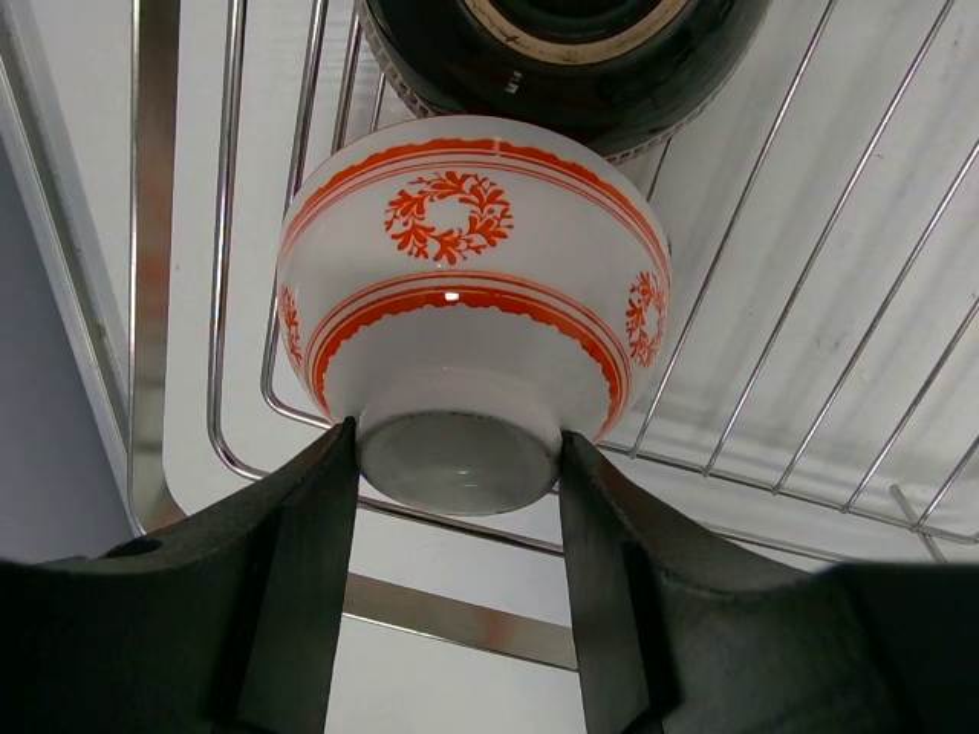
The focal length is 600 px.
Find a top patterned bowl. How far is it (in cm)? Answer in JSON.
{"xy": [474, 268], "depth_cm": 12.8}
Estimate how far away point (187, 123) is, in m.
0.213
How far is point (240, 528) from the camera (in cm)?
8.3
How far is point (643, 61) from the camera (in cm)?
12.5
